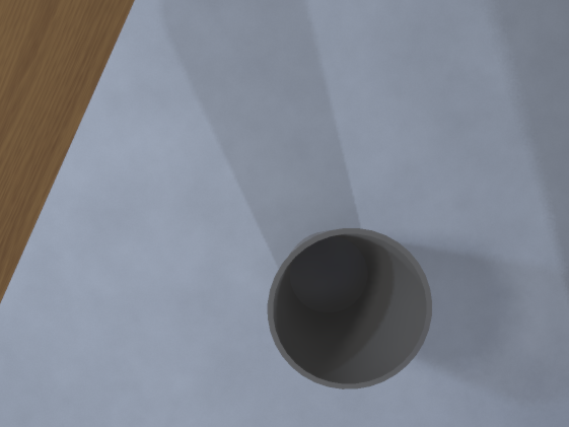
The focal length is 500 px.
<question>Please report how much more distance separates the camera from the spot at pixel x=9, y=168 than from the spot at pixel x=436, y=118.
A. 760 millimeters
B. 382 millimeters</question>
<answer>A.</answer>
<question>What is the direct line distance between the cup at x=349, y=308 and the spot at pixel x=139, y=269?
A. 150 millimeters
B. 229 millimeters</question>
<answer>A.</answer>
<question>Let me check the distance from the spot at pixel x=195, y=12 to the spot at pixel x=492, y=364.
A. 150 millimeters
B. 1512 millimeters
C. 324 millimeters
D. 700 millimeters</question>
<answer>C.</answer>
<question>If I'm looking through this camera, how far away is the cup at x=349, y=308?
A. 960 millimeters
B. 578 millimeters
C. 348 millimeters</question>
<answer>C.</answer>
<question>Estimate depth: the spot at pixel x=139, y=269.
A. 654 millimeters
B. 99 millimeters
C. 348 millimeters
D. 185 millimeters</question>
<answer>C.</answer>
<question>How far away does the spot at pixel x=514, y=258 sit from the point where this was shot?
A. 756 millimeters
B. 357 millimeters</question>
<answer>B.</answer>
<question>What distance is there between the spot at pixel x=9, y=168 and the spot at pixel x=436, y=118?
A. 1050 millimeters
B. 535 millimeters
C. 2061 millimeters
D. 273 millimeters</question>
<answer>A.</answer>
